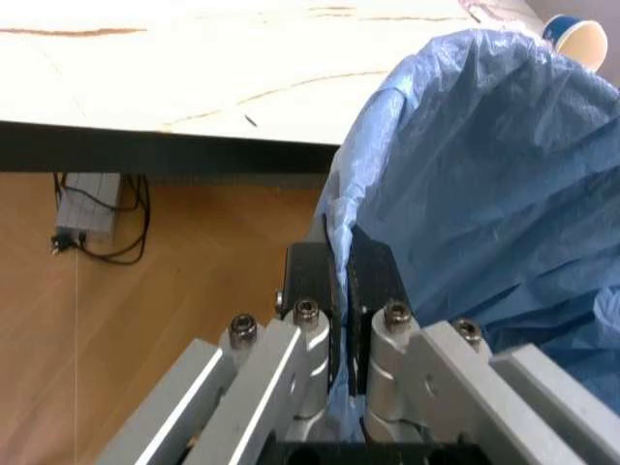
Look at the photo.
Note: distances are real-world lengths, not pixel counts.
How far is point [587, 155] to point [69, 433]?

93.7 centimeters

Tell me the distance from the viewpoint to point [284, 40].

29.4 centimeters

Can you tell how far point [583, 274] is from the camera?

18.6 centimeters

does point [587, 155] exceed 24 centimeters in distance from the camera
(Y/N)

N

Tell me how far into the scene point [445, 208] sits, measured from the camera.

19.8 centimeters

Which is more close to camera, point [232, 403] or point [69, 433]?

point [232, 403]

